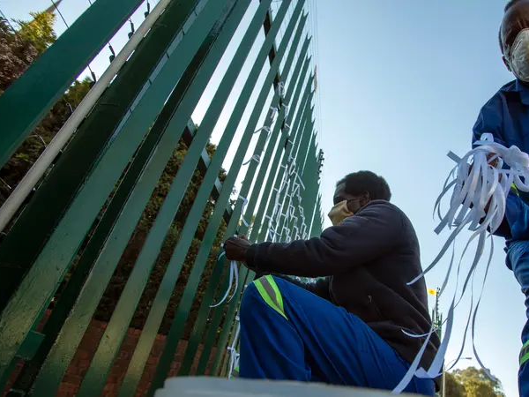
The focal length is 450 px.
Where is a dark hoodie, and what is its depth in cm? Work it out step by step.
Location: (362, 273)
Edge pixels: (255, 244), (438, 340)
Apparent size = sqrt((438 - 255)^2 + (340 - 244)^2) = 207 px
Physical size ≈ 77.1 cm
Depth = focal length * physical size / apparent size = 450 * 77.1 / 207 = 167.6 cm
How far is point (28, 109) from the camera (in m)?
0.876
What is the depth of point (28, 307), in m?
0.944
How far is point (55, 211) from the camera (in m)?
1.006
